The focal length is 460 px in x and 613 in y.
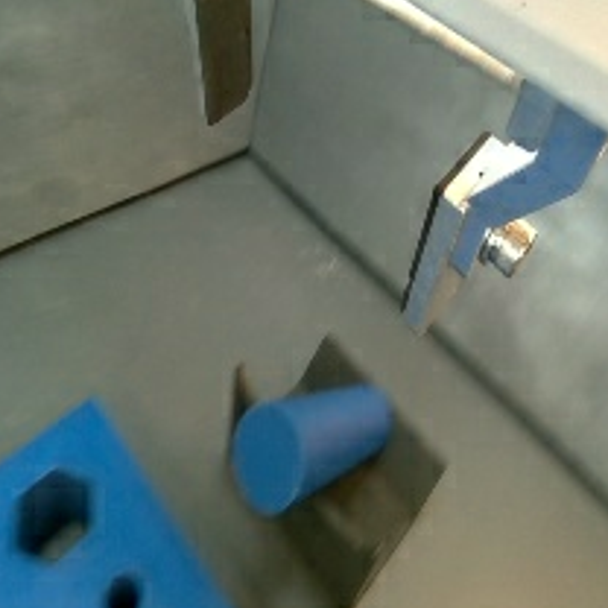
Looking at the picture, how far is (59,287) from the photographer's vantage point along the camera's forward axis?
0.41m

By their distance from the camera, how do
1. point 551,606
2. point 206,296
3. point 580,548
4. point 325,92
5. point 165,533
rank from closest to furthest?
point 165,533, point 551,606, point 580,548, point 206,296, point 325,92

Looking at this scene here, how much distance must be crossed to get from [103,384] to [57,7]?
0.30 meters

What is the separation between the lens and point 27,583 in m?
0.23

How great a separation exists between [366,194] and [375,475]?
0.808ft

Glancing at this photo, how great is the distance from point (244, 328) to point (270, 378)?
4.8 cm

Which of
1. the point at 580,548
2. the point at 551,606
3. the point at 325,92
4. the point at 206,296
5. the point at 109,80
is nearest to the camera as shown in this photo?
the point at 551,606

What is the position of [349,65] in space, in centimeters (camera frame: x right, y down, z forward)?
(5.4, -21.6, 54.6)

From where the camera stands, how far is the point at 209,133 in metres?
0.55

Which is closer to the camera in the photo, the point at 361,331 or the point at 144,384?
the point at 144,384

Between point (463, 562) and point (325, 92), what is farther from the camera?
point (325, 92)

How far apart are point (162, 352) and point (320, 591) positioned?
0.19 m

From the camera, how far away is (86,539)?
0.805 feet

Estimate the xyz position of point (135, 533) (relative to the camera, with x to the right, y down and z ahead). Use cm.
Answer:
(-9.3, 9.6, 25.3)

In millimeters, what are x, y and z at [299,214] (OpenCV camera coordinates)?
(-5, -79, 539)

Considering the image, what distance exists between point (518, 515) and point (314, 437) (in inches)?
8.84

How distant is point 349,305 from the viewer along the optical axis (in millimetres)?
468

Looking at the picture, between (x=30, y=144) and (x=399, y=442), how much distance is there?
39.3 cm

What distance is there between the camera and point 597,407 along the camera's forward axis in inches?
15.77

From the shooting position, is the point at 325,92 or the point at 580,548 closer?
the point at 580,548

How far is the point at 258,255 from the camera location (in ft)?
1.59

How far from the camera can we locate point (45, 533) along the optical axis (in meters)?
0.28

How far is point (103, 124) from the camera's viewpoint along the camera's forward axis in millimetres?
466
